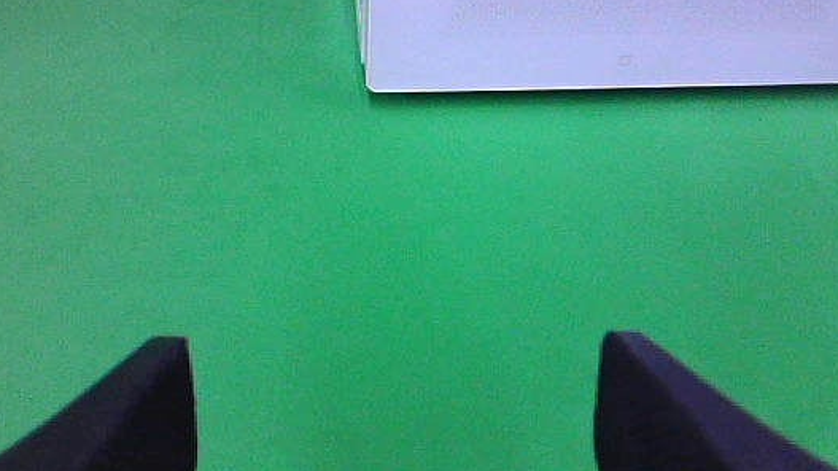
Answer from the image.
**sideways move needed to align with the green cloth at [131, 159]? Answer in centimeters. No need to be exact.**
16 cm left

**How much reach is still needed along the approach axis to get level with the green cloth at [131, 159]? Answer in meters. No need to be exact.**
0.38 m

